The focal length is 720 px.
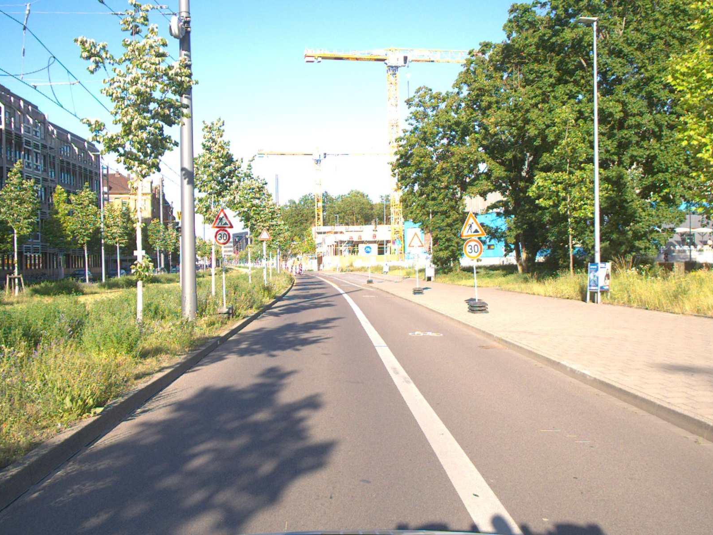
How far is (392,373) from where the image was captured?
10.3 m

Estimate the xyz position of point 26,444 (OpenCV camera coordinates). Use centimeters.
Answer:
(-253, 129, 547)

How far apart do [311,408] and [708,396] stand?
4.32 meters

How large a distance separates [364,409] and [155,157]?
758 cm

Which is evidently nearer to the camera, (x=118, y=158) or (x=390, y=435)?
(x=390, y=435)

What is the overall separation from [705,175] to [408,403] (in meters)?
14.6

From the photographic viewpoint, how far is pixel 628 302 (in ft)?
71.8

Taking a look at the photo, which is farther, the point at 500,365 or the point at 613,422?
the point at 500,365

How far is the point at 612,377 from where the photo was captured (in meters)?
9.37

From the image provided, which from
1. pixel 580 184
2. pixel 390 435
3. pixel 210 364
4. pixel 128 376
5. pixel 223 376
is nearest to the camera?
pixel 390 435

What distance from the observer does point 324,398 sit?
8.37m

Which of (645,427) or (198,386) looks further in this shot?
(198,386)

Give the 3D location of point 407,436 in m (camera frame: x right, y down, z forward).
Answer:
(0.46, 1.47, 6.62)

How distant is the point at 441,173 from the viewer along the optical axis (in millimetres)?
52663

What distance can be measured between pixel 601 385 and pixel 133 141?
876 cm

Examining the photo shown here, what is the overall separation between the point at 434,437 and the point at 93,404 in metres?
3.09

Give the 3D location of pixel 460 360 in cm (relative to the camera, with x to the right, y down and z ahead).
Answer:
(173, 148, 1197)

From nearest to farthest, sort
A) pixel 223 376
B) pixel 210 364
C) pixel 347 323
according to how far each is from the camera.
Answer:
pixel 223 376 → pixel 210 364 → pixel 347 323

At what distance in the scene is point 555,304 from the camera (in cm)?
2317

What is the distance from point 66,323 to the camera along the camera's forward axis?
1111cm

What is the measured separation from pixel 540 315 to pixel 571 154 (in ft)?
43.7

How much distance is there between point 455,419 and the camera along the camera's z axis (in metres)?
7.30

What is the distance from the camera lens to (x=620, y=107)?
33480 millimetres
